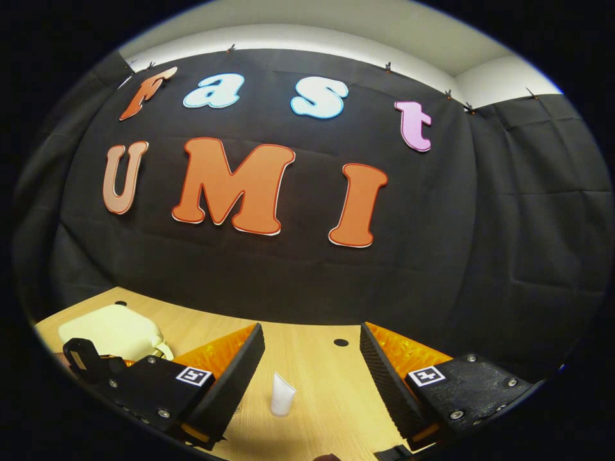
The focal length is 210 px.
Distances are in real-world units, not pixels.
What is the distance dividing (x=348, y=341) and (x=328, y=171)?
627 mm

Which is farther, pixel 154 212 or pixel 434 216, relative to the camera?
pixel 434 216

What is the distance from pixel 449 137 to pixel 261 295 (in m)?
1.04

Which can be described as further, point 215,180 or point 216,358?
point 215,180

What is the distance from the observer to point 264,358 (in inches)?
17.38

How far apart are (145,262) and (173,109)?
64.1 cm

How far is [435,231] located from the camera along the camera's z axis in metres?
0.67

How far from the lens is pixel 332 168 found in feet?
1.97

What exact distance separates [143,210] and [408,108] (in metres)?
1.07

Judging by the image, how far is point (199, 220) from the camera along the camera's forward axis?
1.841 feet

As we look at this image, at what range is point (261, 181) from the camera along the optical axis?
571 millimetres

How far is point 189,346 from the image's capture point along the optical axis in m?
0.41

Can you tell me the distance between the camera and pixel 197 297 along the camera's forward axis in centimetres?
60.2

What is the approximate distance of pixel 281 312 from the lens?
25.52 inches

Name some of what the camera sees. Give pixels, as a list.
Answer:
- tube (282,394)
- suitcase (113,331)

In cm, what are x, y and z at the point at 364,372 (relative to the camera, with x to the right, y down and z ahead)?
(15.0, 42.7, 40.2)

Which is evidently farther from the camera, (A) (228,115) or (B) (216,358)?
(A) (228,115)

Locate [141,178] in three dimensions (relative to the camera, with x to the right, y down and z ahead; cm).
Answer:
(-56.9, -20.6, 50.6)
